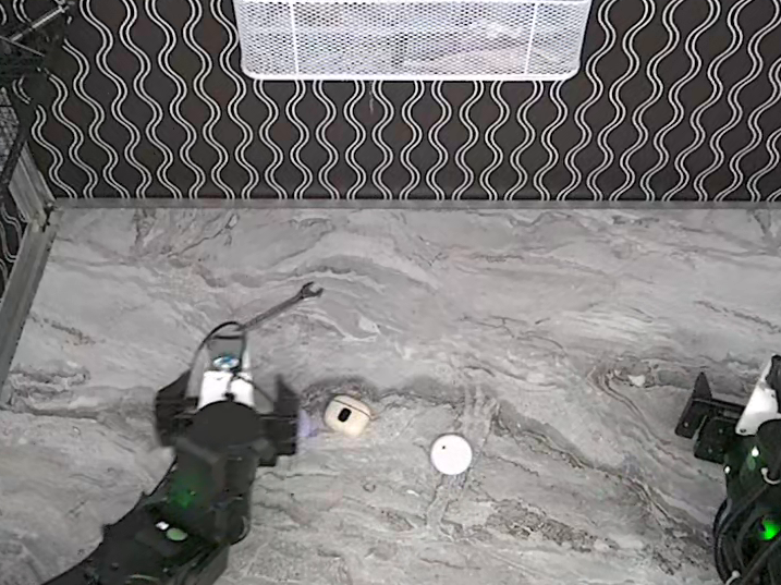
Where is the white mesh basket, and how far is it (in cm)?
(352, 7), 61.1 cm
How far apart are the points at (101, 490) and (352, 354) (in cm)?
34.6
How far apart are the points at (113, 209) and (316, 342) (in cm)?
40.6
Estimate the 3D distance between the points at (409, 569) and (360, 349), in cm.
29.7
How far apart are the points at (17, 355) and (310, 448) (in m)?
0.417
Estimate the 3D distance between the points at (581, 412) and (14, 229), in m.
0.866
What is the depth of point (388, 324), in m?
1.091
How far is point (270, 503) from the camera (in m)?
0.932
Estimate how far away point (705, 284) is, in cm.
114.6
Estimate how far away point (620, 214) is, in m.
1.235
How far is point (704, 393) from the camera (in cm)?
85.7
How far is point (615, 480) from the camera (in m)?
0.953
